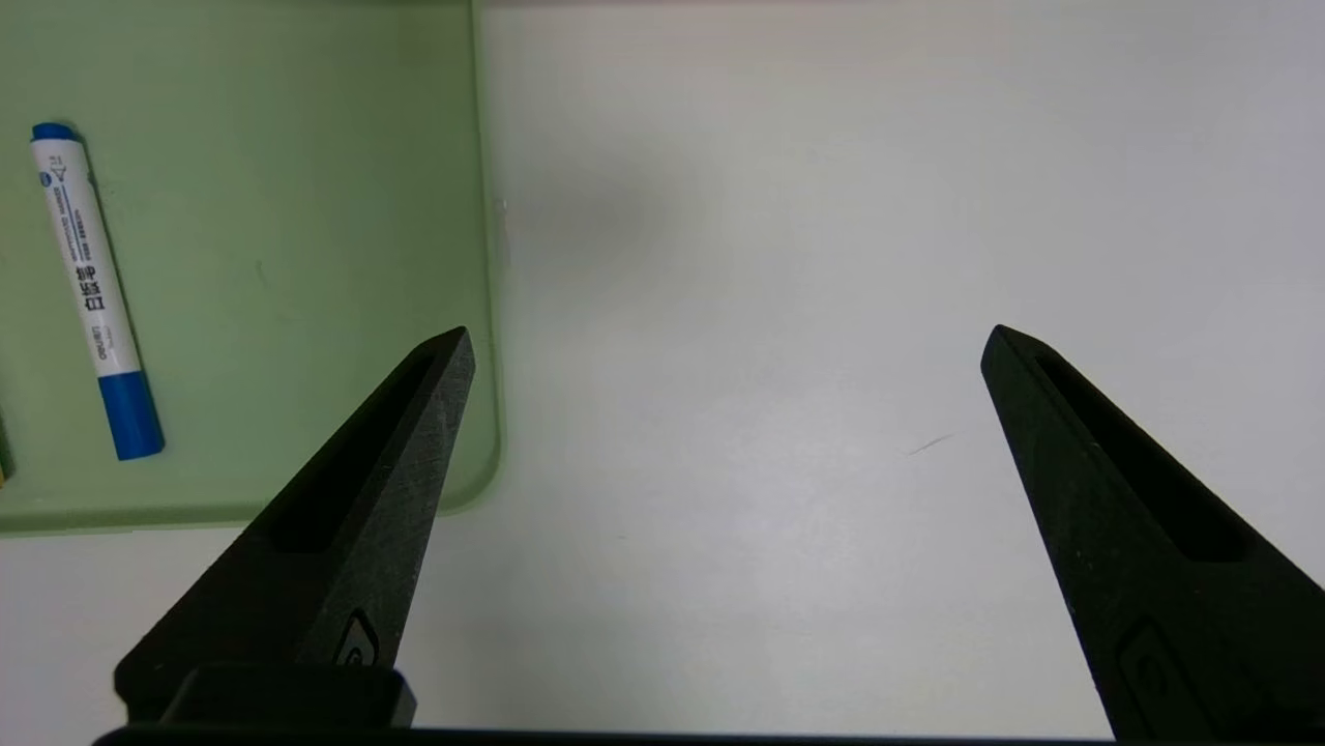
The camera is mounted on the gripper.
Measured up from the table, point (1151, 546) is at 24.2 cm.
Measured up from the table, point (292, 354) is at 0.0 cm.
